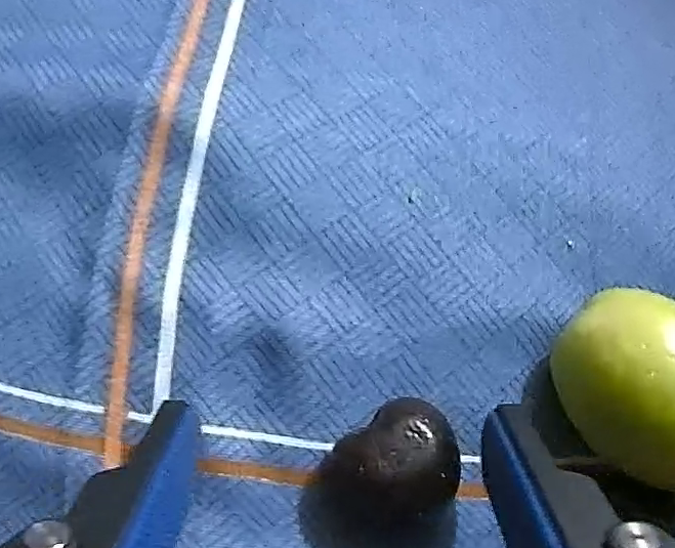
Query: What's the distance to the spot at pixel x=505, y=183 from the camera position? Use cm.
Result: 15.4 centimeters
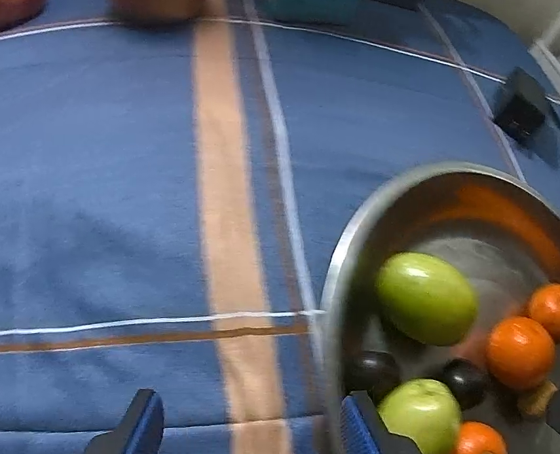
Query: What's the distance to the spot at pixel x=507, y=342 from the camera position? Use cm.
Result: 17.5 centimeters
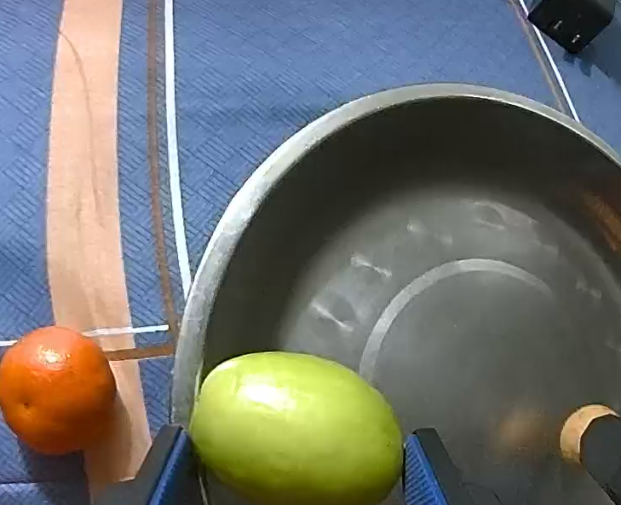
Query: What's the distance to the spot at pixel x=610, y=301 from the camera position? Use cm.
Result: 21.0 centimeters
